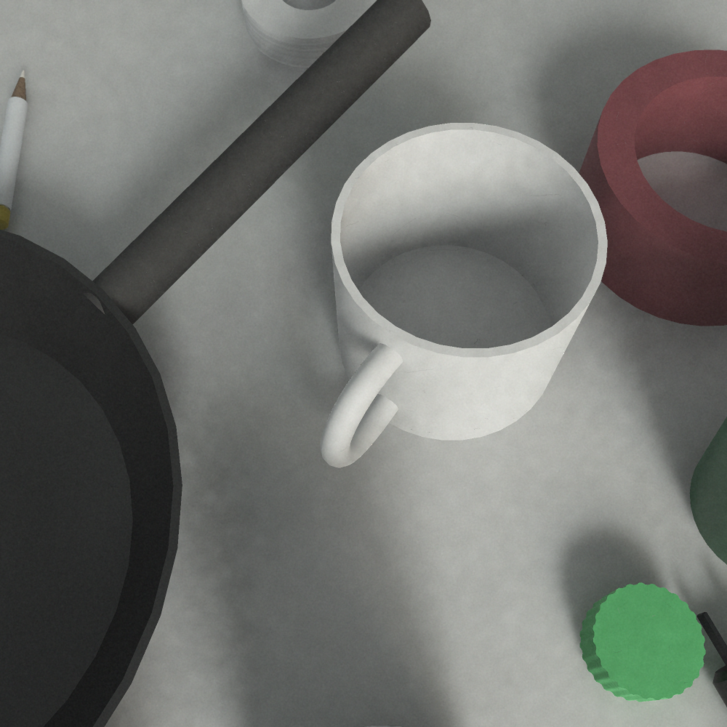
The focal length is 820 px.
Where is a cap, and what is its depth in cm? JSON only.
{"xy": [643, 643], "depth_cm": 27.6}
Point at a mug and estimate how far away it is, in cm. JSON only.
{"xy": [456, 279], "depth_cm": 35.1}
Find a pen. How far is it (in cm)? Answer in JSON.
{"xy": [11, 147], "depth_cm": 37.5}
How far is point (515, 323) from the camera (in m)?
0.342
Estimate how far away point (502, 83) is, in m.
0.399
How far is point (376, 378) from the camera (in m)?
0.261
